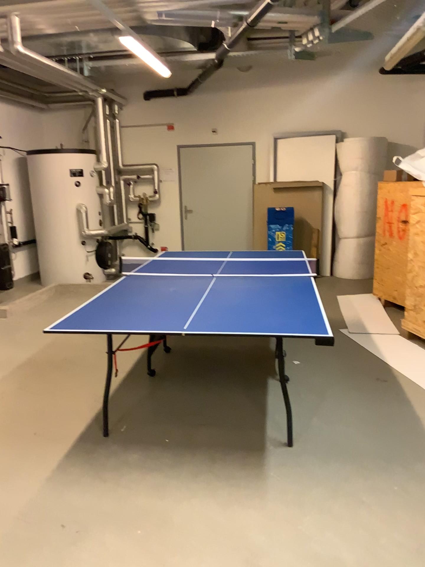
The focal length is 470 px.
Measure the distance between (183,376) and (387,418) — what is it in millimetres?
1524

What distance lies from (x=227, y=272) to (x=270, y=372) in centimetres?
87

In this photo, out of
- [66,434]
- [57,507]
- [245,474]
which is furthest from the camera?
[66,434]

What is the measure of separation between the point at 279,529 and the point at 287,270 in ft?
6.61

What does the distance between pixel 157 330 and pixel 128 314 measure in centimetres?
37

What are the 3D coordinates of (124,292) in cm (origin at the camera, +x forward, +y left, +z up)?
(322, 60, -10)

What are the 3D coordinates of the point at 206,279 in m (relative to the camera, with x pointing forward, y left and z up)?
(3.51, 0.04, -0.01)

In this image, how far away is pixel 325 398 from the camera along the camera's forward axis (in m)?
3.25

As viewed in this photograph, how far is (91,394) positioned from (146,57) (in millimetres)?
3340

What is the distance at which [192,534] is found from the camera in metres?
2.06

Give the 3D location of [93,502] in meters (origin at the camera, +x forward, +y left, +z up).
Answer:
(2.27, 0.57, -1.09)

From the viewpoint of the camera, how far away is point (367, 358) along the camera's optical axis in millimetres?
3938

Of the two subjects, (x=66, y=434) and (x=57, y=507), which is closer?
(x=57, y=507)

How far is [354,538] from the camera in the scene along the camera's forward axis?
6.59 feet

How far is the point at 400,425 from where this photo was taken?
9.44ft

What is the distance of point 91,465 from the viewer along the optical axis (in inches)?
101

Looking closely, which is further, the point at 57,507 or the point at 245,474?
the point at 245,474

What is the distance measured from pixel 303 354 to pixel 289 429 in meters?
1.43

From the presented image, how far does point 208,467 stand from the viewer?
253 centimetres

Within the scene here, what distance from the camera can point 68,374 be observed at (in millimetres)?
3785

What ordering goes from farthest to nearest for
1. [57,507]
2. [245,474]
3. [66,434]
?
[66,434]
[245,474]
[57,507]

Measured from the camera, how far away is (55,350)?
4.33 meters
